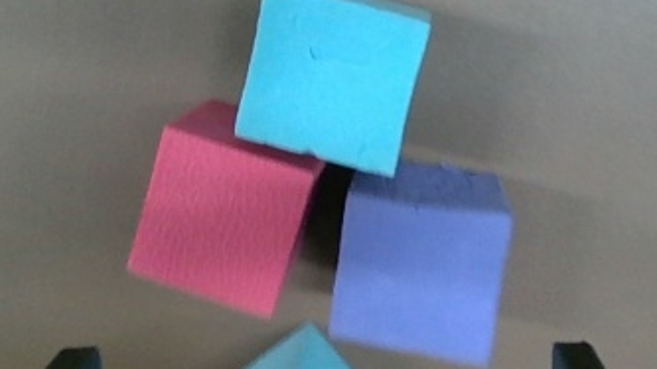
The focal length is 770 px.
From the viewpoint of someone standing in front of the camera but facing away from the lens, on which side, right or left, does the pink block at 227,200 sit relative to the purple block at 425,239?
Left
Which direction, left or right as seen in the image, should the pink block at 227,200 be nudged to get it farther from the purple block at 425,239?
Left
